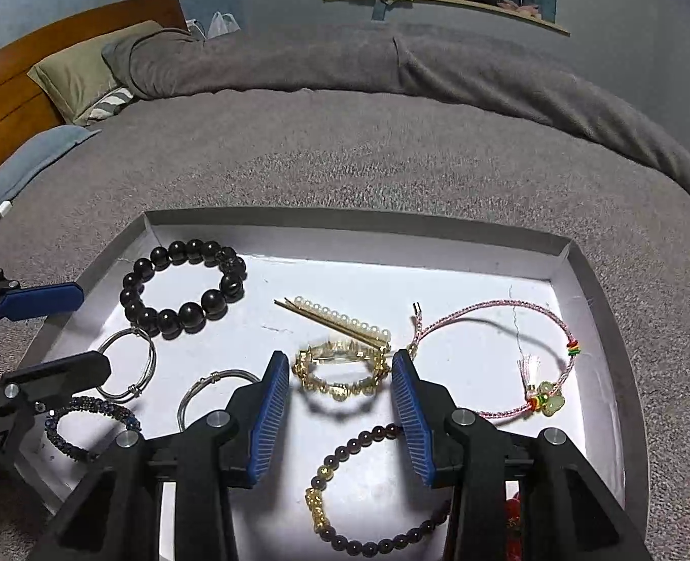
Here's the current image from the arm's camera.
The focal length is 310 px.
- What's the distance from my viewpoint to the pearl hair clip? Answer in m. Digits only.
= 0.157
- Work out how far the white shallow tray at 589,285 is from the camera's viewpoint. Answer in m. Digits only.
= 0.128
